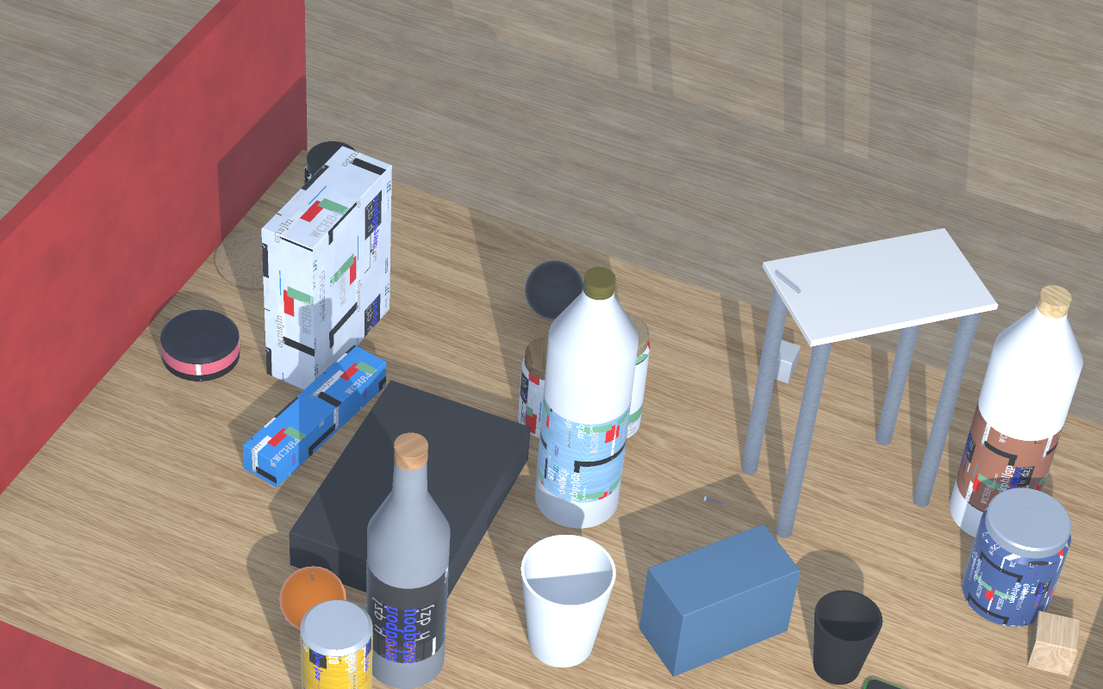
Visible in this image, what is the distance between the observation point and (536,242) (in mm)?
2605

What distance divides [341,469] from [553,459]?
218 mm

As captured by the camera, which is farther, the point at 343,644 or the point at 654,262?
the point at 654,262

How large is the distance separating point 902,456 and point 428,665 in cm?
59.8

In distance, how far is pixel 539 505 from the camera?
2.30 m

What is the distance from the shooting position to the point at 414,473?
1951mm

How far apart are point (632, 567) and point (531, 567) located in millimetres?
161

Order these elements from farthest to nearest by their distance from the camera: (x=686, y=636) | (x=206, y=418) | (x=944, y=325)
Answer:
(x=944, y=325)
(x=206, y=418)
(x=686, y=636)

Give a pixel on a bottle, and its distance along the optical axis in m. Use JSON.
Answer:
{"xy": [1019, 408], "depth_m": 2.176}

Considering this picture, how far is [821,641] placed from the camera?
6.972ft

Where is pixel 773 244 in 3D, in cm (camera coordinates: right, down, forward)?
(36.3, -16.4, 362.0)

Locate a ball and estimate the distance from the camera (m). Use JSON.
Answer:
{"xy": [552, 288], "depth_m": 2.464}

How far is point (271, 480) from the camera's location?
2.30m

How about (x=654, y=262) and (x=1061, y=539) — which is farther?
(x=654, y=262)

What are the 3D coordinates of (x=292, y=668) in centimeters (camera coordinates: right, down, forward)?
(-25.0, 31.3, 213.6)

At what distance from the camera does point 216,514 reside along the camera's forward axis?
7.450ft

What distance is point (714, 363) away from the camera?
2.48 meters

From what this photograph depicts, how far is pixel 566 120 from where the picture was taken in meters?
3.82

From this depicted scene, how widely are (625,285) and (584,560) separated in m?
0.50
